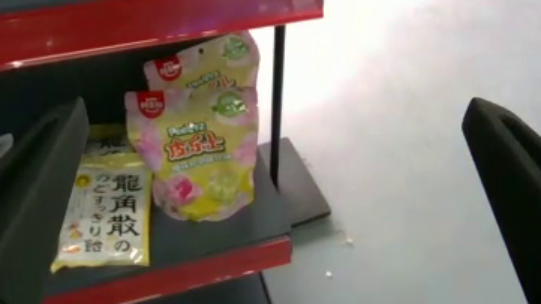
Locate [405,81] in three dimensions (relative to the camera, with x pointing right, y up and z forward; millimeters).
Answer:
(493, 261, 1838)

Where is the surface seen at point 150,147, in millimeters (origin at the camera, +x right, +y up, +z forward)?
(-160, 6, 640)

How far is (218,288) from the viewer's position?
109.7 cm

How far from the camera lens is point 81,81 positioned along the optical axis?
0.76 meters

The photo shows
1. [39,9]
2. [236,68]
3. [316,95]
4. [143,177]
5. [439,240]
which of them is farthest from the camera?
[316,95]

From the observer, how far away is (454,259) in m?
1.40

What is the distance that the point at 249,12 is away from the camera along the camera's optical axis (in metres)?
0.39

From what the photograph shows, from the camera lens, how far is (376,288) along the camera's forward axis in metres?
1.32

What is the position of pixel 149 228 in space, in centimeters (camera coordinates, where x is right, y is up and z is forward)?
(-18.0, -11.3, 71.3)

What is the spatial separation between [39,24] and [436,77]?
172.5 cm

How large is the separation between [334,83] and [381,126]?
24.6cm

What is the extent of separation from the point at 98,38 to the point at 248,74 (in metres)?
0.29

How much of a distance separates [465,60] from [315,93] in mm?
636

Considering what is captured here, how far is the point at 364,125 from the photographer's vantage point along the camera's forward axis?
168.6 centimetres

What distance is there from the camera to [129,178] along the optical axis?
2.443 feet

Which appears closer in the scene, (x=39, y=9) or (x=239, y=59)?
(x=39, y=9)

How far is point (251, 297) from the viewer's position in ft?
3.58

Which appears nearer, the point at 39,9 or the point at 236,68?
the point at 39,9

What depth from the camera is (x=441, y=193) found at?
60.36 inches

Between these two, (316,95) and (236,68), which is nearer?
(236,68)

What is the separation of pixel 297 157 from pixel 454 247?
1.658ft

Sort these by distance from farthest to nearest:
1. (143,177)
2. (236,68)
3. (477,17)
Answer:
(477,17)
(143,177)
(236,68)

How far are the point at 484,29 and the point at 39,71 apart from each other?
1.87 m
